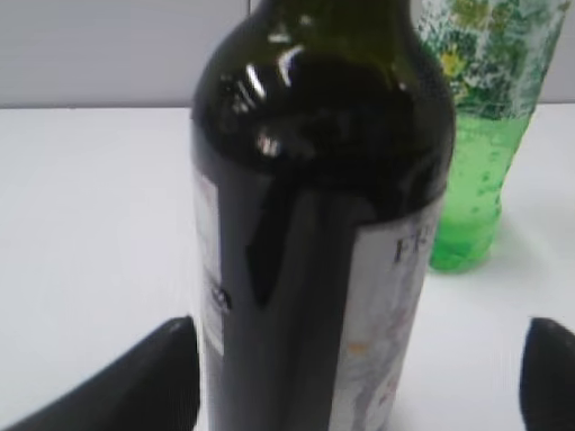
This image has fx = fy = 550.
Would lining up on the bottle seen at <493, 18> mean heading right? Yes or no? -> Yes.
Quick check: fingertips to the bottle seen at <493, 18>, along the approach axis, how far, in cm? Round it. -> 13 cm forward.
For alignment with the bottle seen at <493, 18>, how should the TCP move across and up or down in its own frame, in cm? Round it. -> 5 cm right and 7 cm up.
